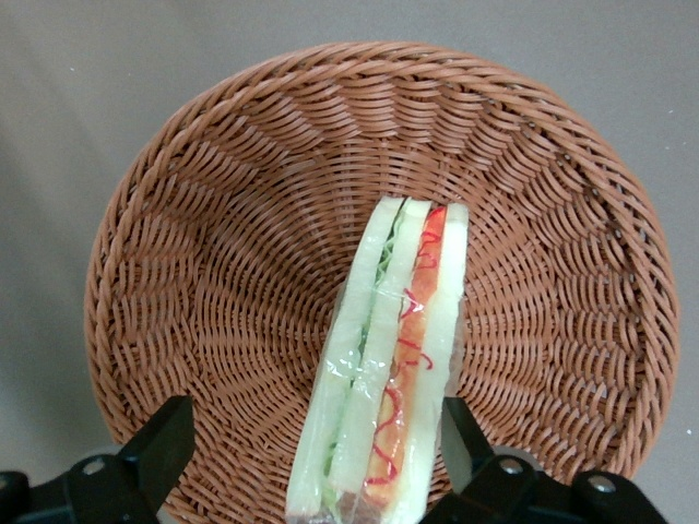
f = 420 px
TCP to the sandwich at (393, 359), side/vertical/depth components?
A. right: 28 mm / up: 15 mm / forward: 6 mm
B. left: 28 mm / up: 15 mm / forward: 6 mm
A

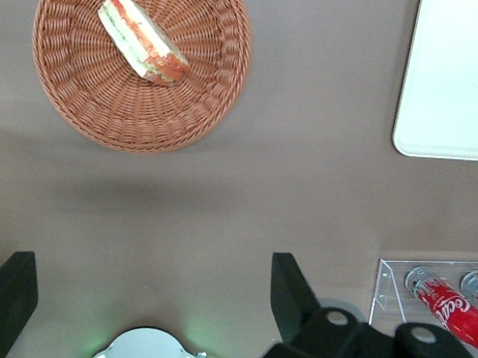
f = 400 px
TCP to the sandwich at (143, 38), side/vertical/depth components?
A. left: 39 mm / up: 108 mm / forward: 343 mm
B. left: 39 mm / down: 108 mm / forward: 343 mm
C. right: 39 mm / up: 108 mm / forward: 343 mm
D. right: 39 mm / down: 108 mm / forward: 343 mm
A

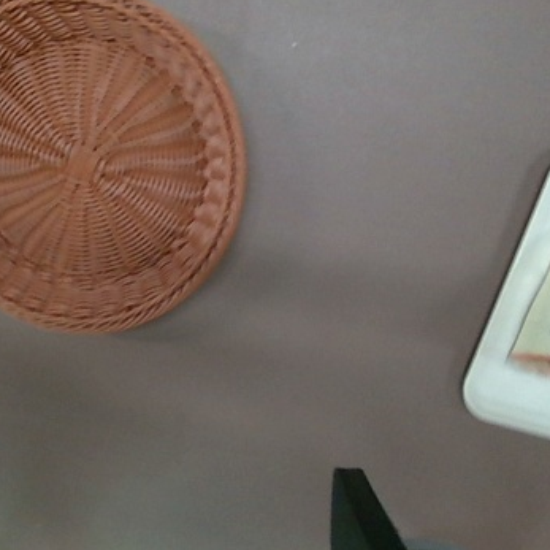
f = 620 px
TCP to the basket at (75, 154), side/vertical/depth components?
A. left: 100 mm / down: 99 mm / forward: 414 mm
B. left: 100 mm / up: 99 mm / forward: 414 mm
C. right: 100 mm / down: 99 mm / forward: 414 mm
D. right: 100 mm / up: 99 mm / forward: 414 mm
B

